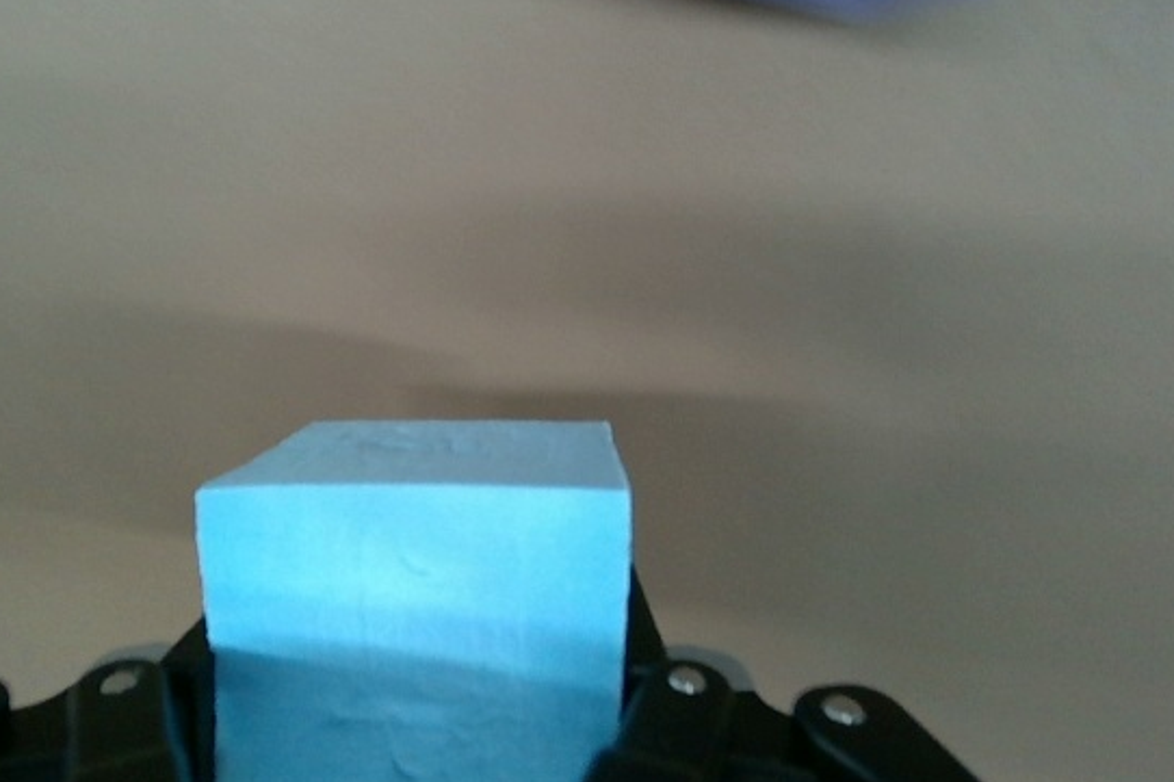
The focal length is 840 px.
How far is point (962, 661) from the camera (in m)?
0.241
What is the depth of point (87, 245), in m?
0.224
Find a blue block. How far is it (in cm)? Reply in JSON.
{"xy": [416, 583], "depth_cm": 11.7}
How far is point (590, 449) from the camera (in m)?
0.146
